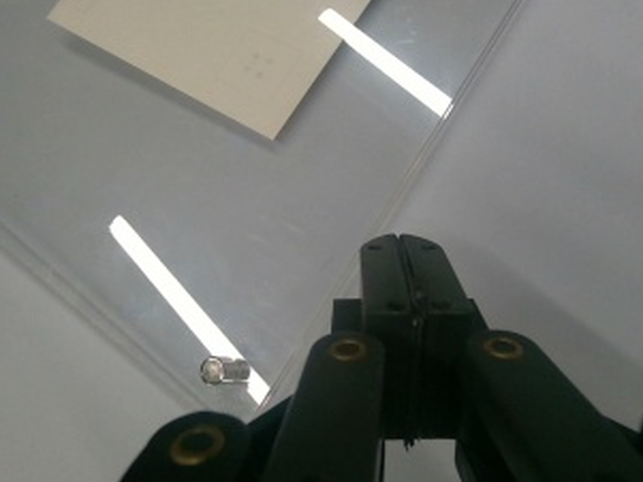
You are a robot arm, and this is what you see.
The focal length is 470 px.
z offset the spot at pixel (88, 344) from the spot at pixel (605, 361)	0.054 metres
real distance the spot at pixel (54, 284) to the spot at pixel (45, 244)	0.019 metres
the spot at pixel (45, 244) depth	0.190 metres
straight-line distance the spot at pixel (481, 86) to the spot at pixel (99, 197)	0.150 metres
the spot at pixel (99, 197) distance from viewpoint	0.190 metres
camera range to the spot at pixel (481, 86)	0.148 metres
sensor-to-spot at pixel (54, 284) distance	0.182 metres
the spot at pixel (221, 97) depth value	0.186 metres
